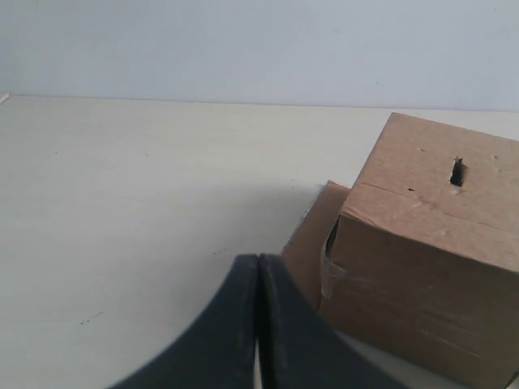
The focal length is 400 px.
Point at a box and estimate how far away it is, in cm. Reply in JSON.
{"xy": [420, 262], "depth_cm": 25.1}
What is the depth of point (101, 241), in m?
0.389
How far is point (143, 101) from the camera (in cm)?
66.7
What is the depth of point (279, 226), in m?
0.417
